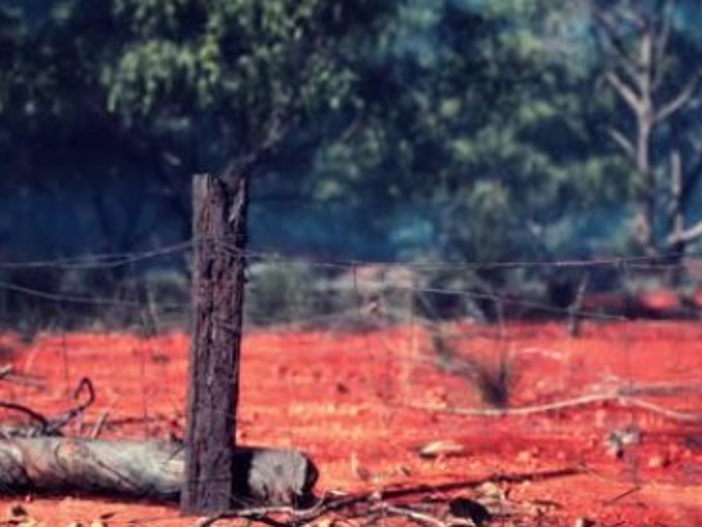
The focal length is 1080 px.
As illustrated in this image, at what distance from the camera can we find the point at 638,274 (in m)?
26.9

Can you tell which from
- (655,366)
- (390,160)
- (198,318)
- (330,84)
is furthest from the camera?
(390,160)

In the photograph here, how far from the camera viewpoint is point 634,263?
4515 mm

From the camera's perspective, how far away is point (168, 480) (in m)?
5.38

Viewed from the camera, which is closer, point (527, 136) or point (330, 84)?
point (330, 84)

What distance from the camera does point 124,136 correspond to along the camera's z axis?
19.4m

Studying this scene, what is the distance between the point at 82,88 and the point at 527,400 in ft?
36.0

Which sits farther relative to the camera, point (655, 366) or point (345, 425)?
point (655, 366)

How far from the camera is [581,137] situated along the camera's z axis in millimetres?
24784

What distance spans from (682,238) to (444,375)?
909cm

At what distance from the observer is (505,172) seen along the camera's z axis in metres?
25.6

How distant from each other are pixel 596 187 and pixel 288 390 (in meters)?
15.5

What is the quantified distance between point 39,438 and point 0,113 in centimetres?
1339

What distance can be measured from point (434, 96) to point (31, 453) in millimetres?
14350

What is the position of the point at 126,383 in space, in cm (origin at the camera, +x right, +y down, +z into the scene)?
(-216, 116, 1042)

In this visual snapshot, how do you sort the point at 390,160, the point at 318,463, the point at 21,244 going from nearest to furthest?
the point at 318,463
the point at 390,160
the point at 21,244

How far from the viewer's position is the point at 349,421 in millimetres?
8573

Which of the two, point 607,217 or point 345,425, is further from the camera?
point 607,217

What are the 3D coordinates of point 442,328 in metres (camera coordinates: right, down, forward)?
(1.04, 0.73, 12.16)

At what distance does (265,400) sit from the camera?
958cm

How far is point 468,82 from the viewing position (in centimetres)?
1850

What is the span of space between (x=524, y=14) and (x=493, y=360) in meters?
14.8

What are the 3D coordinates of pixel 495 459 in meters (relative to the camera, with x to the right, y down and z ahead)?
(0.95, 1.29, 7.01)
